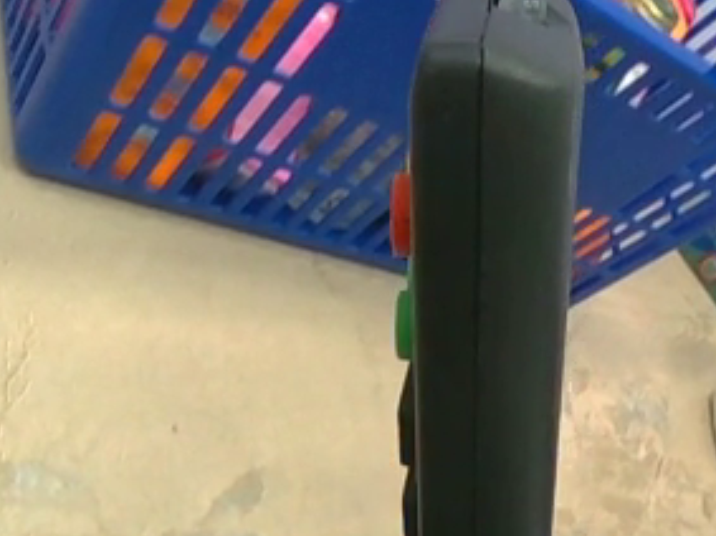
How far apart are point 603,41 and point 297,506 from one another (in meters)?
0.225

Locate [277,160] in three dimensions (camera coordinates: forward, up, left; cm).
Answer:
(44.1, 4.4, 3.2)

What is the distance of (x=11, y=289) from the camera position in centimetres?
39.2

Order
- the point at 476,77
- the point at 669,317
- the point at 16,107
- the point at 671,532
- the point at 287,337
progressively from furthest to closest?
the point at 669,317
the point at 671,532
the point at 287,337
the point at 16,107
the point at 476,77

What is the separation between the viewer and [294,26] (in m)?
0.374

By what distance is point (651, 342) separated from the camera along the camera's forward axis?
0.672m

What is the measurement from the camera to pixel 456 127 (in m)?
0.077

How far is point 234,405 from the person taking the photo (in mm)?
420

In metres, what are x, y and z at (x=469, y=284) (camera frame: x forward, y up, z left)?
(0.082, -0.001, -0.009)

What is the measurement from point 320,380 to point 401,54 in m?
0.150

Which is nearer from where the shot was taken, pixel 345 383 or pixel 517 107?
pixel 517 107

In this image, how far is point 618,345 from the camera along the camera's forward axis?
64.1 cm

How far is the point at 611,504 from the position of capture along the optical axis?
535 mm

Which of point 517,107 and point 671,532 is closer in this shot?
point 517,107

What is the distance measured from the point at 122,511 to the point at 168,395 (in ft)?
0.187

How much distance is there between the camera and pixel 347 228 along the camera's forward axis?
497mm

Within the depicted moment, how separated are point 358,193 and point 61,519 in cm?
19.9

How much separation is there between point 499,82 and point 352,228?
0.422 m

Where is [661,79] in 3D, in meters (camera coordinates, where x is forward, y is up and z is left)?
(0.416, 0.080, -0.128)

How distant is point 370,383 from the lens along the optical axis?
0.477m

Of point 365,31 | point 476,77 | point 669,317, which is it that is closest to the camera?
point 476,77

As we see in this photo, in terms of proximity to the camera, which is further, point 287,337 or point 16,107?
point 287,337

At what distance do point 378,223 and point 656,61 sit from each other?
162mm
